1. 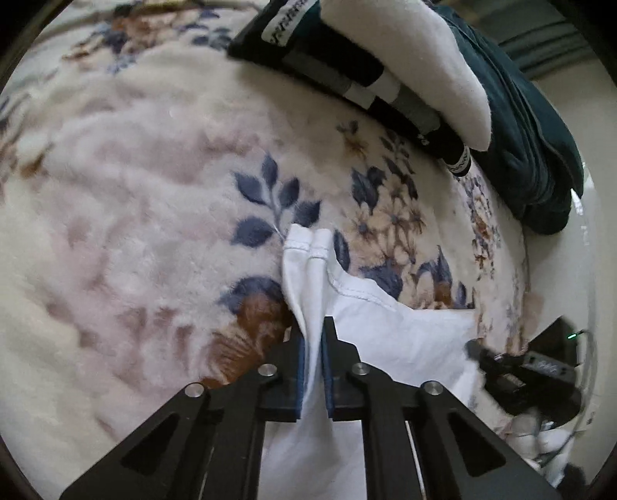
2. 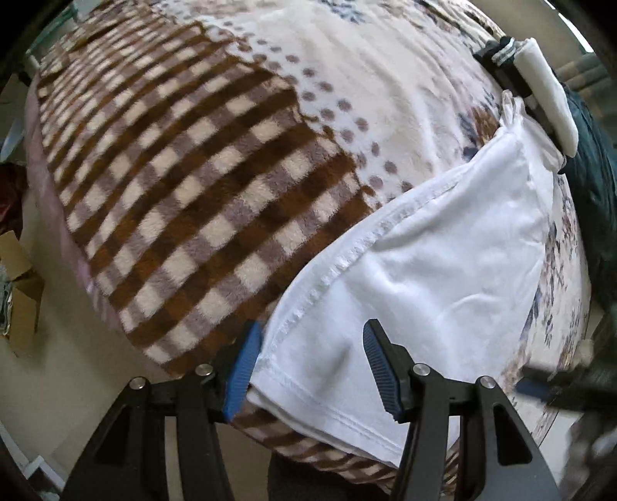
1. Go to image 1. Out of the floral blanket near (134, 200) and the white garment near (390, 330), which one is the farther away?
white garment
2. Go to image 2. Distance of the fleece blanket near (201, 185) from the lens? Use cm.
12.7
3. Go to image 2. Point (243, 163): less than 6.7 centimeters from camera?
no
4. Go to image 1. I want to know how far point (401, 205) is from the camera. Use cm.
21.8
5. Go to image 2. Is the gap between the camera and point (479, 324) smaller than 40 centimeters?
yes
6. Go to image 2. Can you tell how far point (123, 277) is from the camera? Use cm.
11.5
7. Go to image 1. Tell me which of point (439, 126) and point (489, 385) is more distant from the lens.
point (439, 126)
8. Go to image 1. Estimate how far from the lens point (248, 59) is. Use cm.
15.4
